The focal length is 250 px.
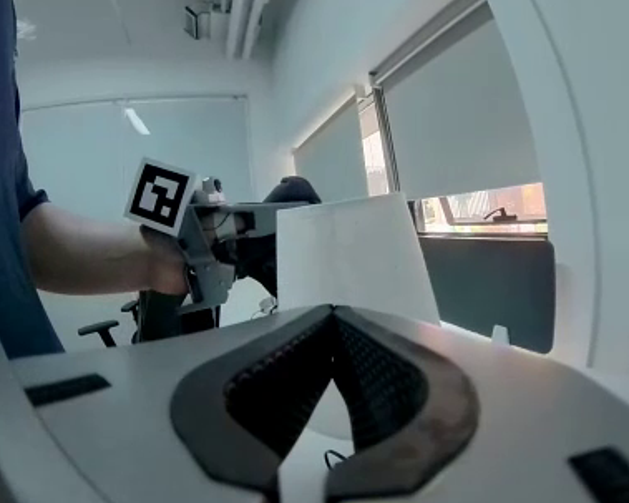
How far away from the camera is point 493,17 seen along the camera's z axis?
41.5 centimetres

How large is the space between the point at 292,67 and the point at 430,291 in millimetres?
2040

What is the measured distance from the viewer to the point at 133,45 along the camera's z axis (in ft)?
5.634

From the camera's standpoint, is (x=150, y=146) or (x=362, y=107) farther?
(x=150, y=146)

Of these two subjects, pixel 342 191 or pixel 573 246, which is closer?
pixel 573 246

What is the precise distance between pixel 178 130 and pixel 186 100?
1.033ft

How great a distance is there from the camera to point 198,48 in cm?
192.2

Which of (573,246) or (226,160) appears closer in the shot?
(573,246)

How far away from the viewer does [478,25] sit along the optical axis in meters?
0.470

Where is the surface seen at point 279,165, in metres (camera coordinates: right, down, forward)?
(-0.361, -0.846, 2.394)

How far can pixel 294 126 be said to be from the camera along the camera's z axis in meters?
1.777

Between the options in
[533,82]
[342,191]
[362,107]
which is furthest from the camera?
[342,191]

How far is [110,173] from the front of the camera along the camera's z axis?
1971mm

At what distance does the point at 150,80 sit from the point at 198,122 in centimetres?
67.6

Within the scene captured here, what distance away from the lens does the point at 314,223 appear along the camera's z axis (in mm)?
171

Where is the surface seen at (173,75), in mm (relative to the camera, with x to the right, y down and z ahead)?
(-1455, -1631, 1927)

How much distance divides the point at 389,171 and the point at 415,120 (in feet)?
0.959

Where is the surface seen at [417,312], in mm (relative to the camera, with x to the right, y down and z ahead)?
(75, 48, 181)

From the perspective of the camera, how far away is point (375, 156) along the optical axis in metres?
1.208

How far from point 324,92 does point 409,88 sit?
1.805ft

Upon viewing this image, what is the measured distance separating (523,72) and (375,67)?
80.2 cm

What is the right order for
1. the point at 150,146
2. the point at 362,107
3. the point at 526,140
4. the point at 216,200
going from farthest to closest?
the point at 150,146, the point at 362,107, the point at 526,140, the point at 216,200

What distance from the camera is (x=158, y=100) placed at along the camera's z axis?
1959mm
